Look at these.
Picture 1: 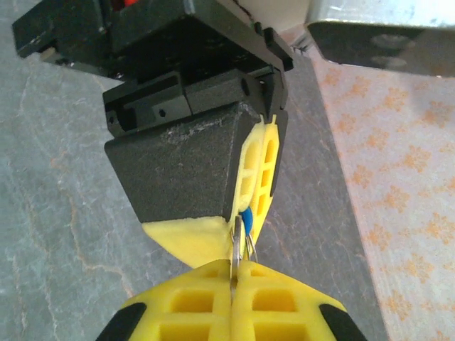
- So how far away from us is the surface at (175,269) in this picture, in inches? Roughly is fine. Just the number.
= 15
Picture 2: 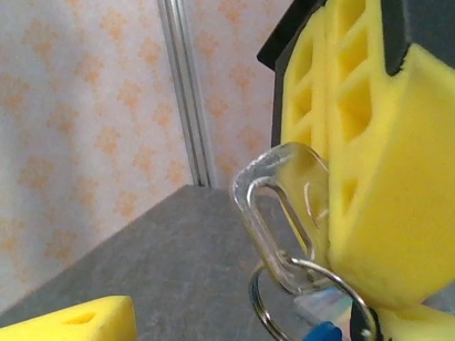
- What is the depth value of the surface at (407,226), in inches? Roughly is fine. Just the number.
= 3
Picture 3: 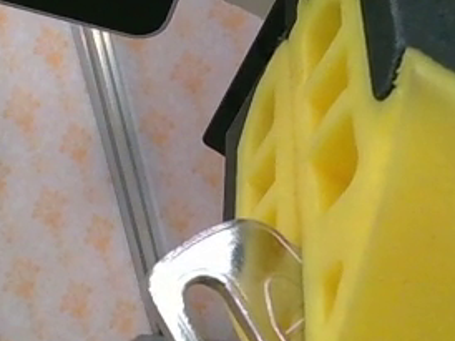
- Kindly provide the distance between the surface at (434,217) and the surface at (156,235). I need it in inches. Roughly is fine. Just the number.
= 34
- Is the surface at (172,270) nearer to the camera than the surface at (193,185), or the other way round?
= surface at (172,270)
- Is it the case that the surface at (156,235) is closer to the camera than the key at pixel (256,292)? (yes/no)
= no
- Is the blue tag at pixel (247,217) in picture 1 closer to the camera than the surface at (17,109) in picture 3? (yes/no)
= yes
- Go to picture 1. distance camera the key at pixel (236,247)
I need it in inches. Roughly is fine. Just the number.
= 3
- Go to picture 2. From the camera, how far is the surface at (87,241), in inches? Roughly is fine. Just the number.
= 29
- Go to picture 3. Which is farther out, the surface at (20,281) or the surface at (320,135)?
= surface at (20,281)
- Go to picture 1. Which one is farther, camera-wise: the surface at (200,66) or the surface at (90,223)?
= surface at (90,223)
